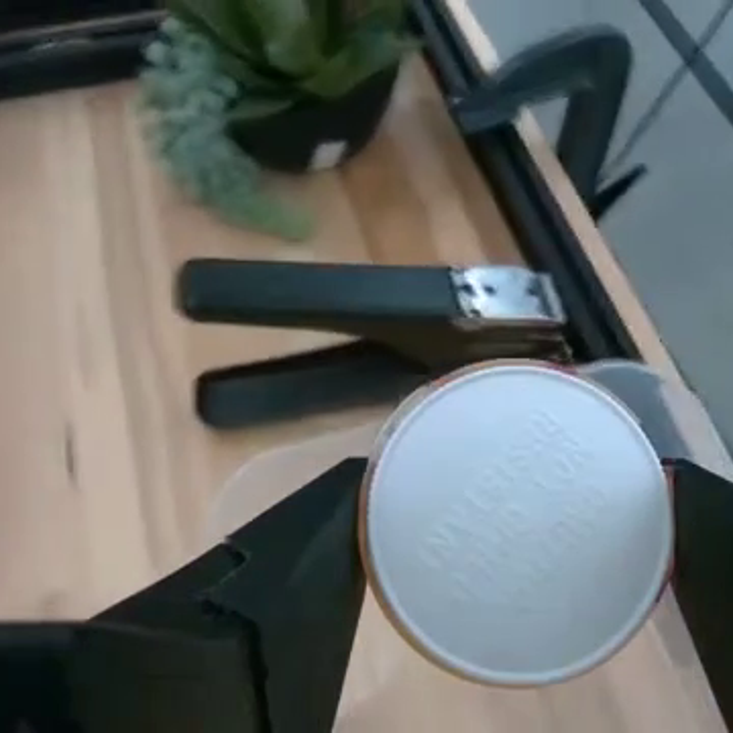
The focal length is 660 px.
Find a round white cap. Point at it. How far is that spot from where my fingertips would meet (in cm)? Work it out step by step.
Where the fingertips would meet: at (527, 483), depth ≈ 10.9 cm
Round white cap: at (516, 499), depth ≈ 9.5 cm
Ahead = object depth - fingertip depth = 9.5 - 10.9 = -1.4 cm
Right of the fingertips ≈ -0.3 cm
Down from the fingertips ≈ 0.0 cm
Total distance = √(ahead² + right² + down²) = √((-1.4)² + (-0.3)² + 0.0²) = 1.4 cm
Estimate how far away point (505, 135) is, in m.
0.318
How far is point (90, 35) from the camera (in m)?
0.337
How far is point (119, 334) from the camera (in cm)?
27.5
